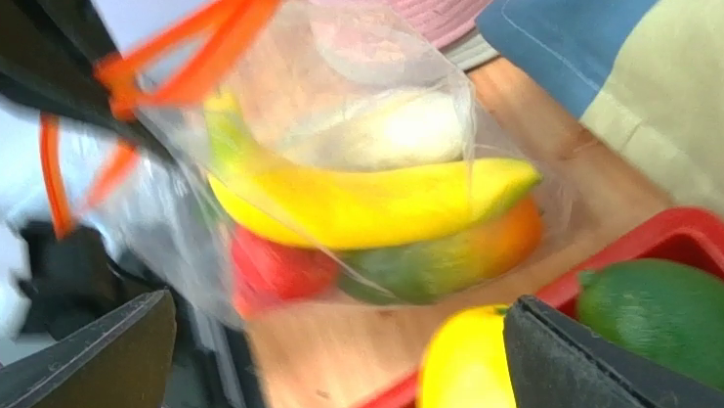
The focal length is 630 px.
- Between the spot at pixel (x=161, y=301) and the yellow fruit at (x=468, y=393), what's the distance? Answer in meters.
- 0.155 meters
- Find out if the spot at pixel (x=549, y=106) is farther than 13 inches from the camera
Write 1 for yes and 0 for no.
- 1
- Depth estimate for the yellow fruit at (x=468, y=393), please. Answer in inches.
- 10.0 inches
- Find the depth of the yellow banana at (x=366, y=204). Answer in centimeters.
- 24.7 centimeters
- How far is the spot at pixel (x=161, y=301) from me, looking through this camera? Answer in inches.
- 5.5 inches
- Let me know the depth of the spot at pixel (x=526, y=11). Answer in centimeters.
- 36.5 centimeters
